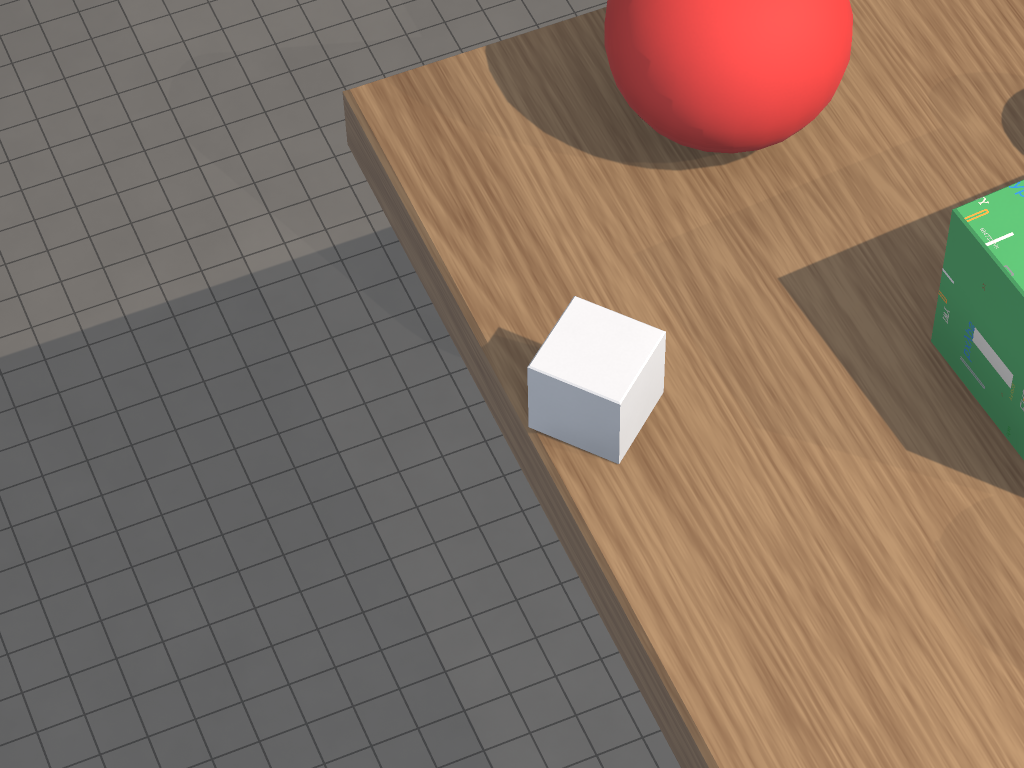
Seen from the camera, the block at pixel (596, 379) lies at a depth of 0.817 metres.
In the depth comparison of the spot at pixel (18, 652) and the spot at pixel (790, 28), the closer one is the spot at pixel (790, 28).
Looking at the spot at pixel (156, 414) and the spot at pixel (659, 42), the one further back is the spot at pixel (156, 414).
